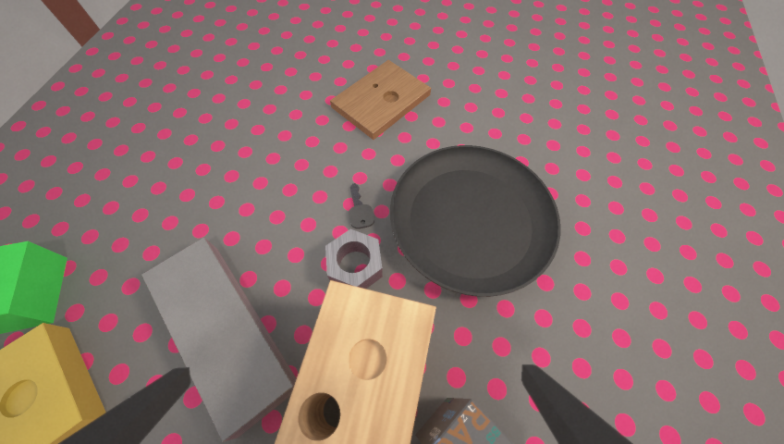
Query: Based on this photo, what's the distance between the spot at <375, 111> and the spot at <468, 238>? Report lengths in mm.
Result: 148 millimeters
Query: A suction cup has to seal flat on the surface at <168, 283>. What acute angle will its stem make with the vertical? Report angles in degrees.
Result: 0 degrees
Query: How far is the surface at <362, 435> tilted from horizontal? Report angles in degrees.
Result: 0 degrees
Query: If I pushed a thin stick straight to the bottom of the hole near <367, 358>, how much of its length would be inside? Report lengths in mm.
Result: 4 millimeters
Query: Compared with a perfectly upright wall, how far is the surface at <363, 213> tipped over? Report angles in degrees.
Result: 90 degrees
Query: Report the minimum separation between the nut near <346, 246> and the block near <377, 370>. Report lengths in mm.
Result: 12 millimeters
